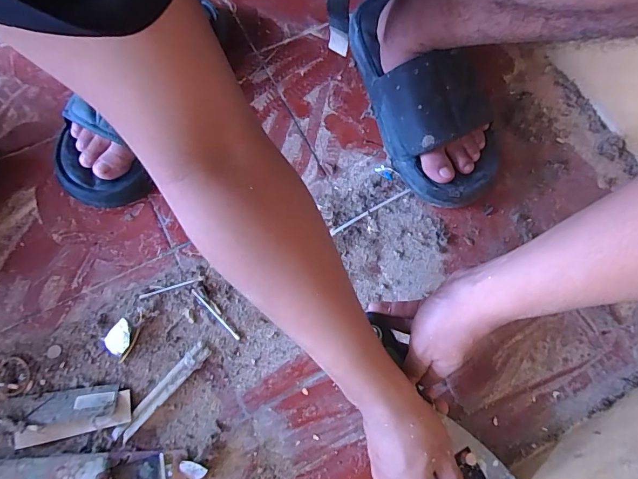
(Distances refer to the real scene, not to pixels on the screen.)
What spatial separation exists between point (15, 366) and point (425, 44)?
0.538 metres

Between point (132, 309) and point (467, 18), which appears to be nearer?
point (467, 18)

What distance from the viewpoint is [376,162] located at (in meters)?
0.497

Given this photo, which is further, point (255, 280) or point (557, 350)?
point (557, 350)

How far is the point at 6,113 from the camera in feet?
1.638

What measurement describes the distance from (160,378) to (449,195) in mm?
372

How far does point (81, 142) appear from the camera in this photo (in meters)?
0.449

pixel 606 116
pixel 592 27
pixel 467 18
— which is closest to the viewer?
pixel 592 27

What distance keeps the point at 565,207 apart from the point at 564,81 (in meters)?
0.180

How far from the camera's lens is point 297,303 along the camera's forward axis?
28.2cm

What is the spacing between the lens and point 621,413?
402 mm

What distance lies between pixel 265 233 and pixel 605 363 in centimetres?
40.8

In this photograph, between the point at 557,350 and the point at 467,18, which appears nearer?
the point at 467,18

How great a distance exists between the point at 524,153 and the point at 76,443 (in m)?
0.599

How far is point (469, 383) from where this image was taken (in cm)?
42.4

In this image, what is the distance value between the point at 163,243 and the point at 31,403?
200 mm

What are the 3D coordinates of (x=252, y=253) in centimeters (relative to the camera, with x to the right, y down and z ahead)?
(-4.5, 0.9, 26.7)

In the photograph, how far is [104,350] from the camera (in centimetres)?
42.2

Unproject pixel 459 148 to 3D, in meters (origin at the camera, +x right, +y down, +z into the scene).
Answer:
(0.161, -0.105, 0.458)

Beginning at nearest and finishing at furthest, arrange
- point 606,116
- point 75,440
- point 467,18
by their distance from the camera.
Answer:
point 467,18 < point 75,440 < point 606,116

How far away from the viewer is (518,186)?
49.4 cm

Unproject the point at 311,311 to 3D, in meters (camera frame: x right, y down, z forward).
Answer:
(-0.006, 0.052, 0.287)

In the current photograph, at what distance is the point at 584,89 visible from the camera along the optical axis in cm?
51.8
